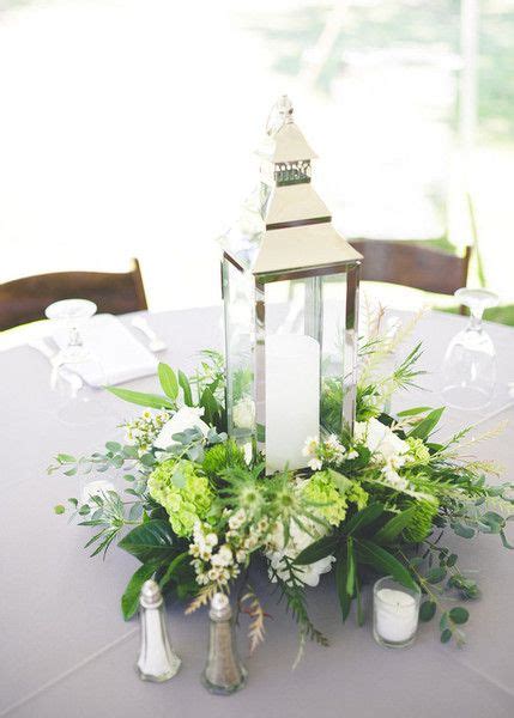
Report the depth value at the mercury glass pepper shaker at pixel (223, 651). 133 centimeters
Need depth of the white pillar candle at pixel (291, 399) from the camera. 147 centimeters
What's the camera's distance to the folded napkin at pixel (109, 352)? 200 centimeters
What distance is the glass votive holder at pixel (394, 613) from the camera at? 138 centimeters
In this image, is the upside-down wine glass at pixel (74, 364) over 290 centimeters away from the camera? no
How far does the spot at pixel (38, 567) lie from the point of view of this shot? 152 centimeters
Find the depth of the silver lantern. 157 centimeters
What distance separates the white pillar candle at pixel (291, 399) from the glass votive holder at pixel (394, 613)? 27 centimeters
